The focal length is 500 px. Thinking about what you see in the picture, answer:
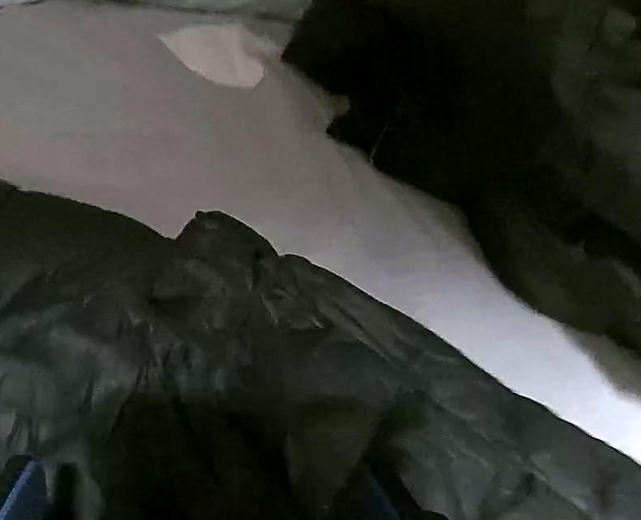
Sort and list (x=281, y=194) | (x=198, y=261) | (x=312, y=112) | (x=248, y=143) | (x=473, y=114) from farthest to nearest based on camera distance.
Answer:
1. (x=312, y=112)
2. (x=248, y=143)
3. (x=281, y=194)
4. (x=473, y=114)
5. (x=198, y=261)

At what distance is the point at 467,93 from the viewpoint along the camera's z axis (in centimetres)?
24.0

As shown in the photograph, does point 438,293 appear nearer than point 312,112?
Yes

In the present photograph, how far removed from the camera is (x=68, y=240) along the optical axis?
172mm

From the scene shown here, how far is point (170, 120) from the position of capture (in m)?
0.307

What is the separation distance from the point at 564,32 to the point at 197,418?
0.202 meters

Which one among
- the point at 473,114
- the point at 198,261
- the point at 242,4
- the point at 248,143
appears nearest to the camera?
the point at 198,261

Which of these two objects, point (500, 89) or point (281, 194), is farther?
point (281, 194)

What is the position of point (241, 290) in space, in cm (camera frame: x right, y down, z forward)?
(-2.9, 1.1, 18.3)

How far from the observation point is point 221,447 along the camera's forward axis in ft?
0.462

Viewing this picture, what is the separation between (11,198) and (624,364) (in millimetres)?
358

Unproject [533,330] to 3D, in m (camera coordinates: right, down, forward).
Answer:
(0.124, 0.035, 0.269)

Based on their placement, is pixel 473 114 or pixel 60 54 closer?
pixel 473 114

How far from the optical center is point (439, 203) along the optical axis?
1.075 feet

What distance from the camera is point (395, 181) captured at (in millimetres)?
330

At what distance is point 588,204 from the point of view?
0.680 feet

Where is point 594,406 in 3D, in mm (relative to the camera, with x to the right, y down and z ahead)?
(160, 73, 246)

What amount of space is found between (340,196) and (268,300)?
128mm

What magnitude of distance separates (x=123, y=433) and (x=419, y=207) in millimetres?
234

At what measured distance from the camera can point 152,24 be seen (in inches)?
16.30

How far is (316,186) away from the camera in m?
0.297

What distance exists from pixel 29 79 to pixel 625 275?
0.387 metres

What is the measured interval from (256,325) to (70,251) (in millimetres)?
75
